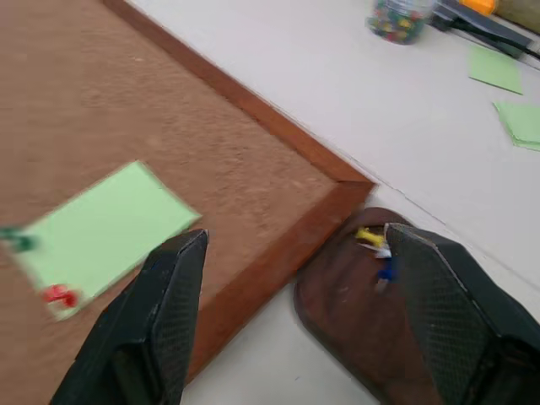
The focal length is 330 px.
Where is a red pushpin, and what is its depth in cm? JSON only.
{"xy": [56, 293], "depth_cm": 14.1}
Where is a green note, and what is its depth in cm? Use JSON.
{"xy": [90, 240], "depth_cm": 15.8}
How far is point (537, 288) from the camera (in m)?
0.200
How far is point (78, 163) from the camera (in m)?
0.182
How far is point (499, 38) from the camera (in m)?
0.419
